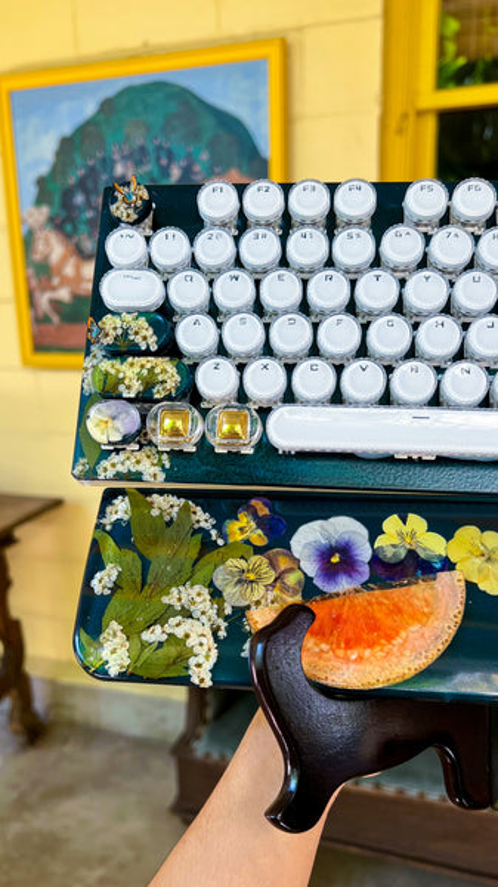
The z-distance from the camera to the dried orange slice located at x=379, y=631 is 0.320m.
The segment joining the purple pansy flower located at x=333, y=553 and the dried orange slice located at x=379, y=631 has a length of 0.038m.
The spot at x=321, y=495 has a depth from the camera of 0.361m.
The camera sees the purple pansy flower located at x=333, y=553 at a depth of 0.340m.
